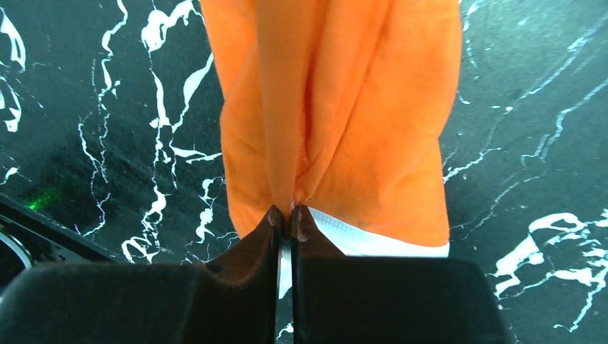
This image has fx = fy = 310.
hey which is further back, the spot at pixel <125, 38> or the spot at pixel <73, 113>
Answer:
the spot at pixel <73, 113>
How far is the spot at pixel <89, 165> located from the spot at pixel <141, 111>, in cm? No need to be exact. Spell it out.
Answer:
seven centimetres
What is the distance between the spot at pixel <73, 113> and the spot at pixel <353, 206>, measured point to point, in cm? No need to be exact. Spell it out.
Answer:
seventeen centimetres
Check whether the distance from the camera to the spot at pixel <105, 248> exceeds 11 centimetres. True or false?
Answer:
true
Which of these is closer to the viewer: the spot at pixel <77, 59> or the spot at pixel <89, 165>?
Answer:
the spot at pixel <77, 59>
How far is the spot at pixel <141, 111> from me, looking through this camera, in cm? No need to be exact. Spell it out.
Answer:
seventeen centimetres
